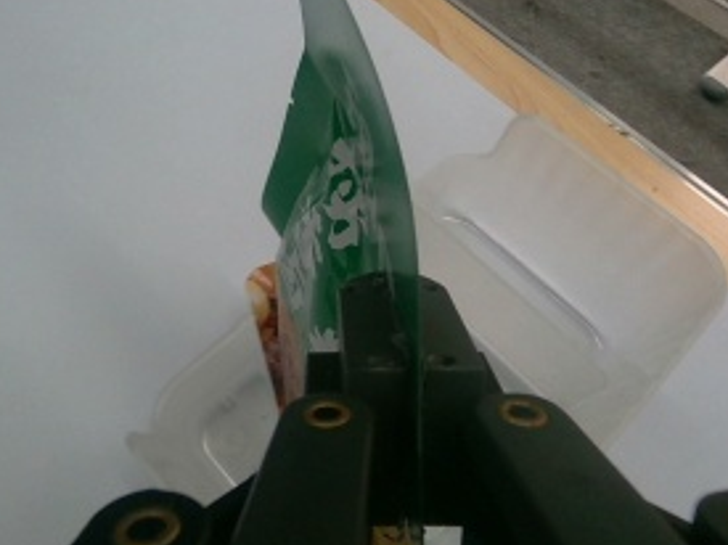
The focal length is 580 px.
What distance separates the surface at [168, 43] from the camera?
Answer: 41.0 cm.
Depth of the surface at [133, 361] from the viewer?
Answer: 31.0 cm.
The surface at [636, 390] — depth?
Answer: 31.8 cm.
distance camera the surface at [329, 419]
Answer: 7.4 cm.
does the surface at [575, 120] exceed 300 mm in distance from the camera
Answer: Yes.
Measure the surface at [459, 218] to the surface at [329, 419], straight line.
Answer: 29.1 cm.
